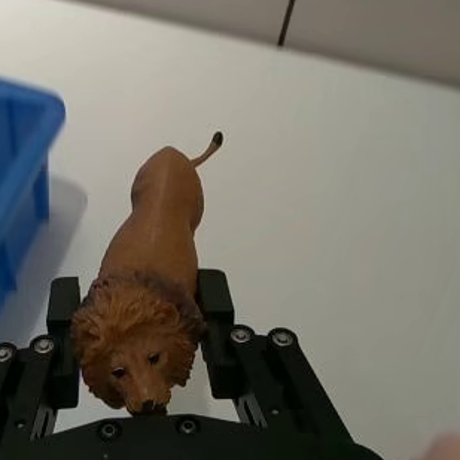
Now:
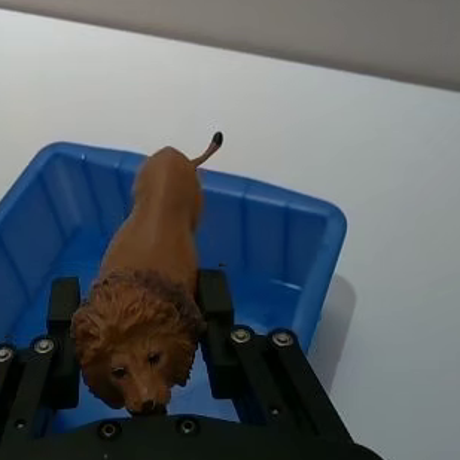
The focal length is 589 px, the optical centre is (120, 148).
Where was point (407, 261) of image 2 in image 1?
[138, 167]
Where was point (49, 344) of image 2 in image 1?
on the gripper
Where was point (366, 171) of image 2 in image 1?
[112, 92]
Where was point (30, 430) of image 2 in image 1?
on the gripper
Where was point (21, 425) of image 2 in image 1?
on the gripper
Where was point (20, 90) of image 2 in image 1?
out of view
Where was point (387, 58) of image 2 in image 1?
out of view
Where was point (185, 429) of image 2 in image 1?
on the gripper
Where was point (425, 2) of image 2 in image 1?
out of view
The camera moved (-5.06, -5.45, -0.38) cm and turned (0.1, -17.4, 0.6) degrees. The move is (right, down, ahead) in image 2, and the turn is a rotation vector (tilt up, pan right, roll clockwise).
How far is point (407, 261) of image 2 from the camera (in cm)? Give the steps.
In image 1: (138, 167)
Lens distortion: small
Without the rotation = (138, 167) rotated by (-0.1, 17.4, -0.6) degrees = (325, 168)
Disparity in y = 168 - 261 = -93 px
Pixels from centre = 168 - 148 = 20 px
Depth = (focal length · move down - pixels from centre · move ahead) / disparity = (589 · (-5.45) - 20 · (-0.38)) / (-93) = (-3210.05 - (-7.6)) / (-93) = -3202.45 / (-93) = 34.4 cm
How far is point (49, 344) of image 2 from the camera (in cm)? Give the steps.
In image 1: it moves with the camera, so can't triangulate
Estimated depth ≈ 14.6 cm
